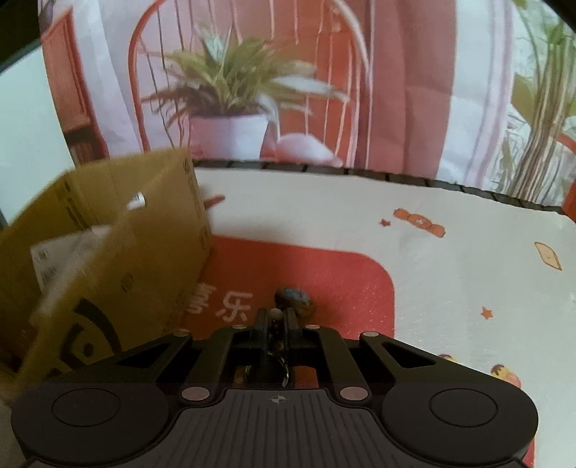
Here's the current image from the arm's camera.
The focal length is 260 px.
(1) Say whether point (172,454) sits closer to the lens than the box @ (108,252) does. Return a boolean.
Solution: true
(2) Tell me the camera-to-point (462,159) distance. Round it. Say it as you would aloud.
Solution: twelve inches
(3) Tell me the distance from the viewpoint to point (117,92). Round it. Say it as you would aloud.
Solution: sixteen inches
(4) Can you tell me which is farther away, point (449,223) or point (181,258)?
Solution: point (449,223)
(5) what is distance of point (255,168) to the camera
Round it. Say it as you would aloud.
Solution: sixteen inches
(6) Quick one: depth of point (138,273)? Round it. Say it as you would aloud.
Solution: five inches
